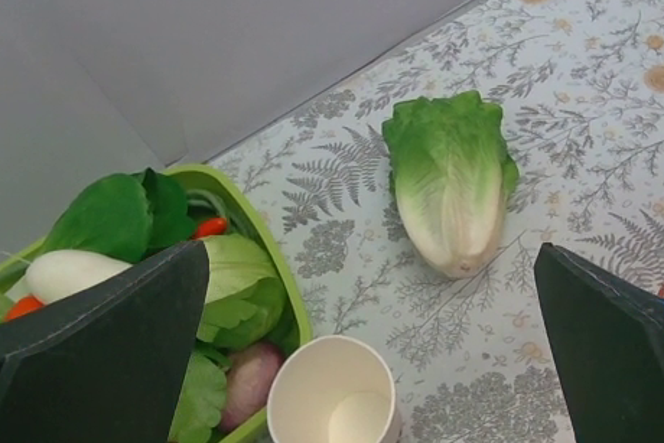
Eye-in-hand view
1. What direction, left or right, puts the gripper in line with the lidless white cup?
left
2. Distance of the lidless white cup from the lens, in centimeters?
44.5
